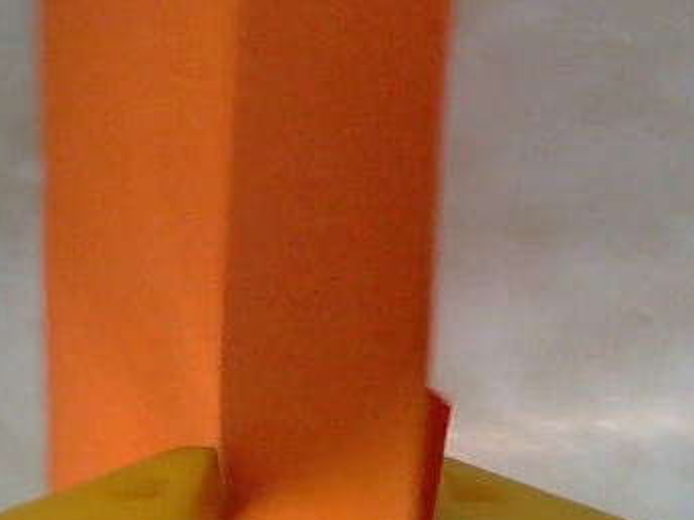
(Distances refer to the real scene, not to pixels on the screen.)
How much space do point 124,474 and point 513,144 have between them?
0.076 m

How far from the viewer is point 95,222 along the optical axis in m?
0.133

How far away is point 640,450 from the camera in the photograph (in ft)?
0.449

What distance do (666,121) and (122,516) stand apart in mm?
94

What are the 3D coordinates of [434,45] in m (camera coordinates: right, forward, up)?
(0.013, 0.114, 0.031)

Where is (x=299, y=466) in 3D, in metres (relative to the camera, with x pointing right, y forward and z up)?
(-0.005, 0.083, -0.021)

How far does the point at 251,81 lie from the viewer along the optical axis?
4.61 inches

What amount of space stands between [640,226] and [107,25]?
0.090m

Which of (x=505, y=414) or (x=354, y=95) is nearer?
(x=354, y=95)

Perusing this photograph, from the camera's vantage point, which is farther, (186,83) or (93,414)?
(93,414)

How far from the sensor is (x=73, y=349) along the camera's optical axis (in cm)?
14.3

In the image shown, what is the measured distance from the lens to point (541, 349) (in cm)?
13.4

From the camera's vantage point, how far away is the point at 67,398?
0.147 metres

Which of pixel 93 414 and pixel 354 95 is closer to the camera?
pixel 354 95

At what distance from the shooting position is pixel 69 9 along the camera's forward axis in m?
0.125

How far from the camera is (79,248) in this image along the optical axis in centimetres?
13.6

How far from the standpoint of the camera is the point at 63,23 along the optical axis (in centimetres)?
12.6

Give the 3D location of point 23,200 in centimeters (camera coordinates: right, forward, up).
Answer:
(-5.8, 13.8, 1.1)

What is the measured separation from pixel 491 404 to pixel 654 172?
46 millimetres

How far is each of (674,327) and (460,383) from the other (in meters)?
0.035

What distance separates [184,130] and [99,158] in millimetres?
18
